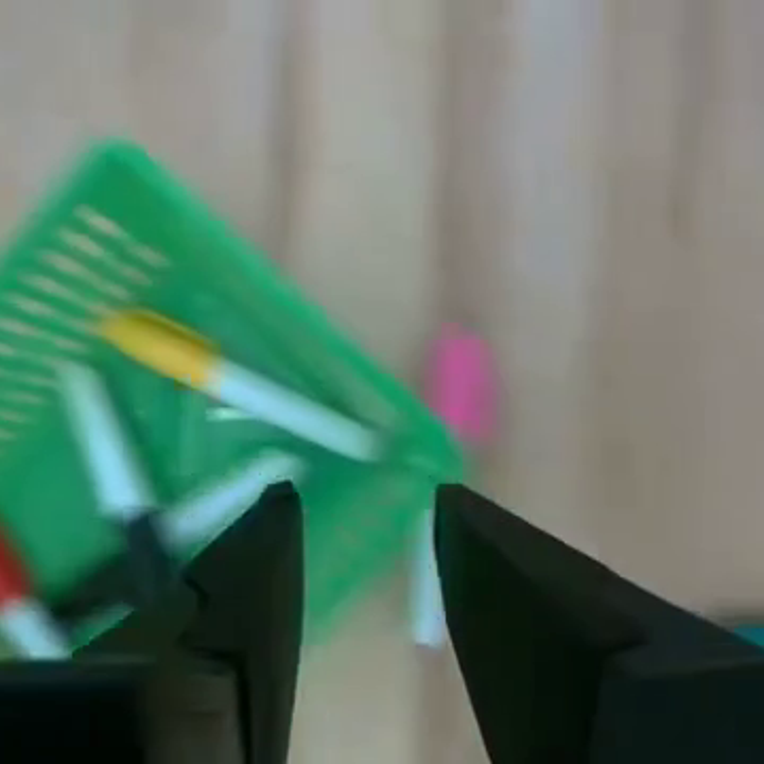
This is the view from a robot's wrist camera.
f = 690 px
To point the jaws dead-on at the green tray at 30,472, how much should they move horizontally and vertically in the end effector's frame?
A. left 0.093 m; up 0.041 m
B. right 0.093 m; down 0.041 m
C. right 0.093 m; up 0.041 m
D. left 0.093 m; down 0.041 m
D. left 0.093 m; down 0.041 m
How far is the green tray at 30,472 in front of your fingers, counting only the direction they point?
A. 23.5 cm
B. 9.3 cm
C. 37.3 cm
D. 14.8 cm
B. 9.3 cm
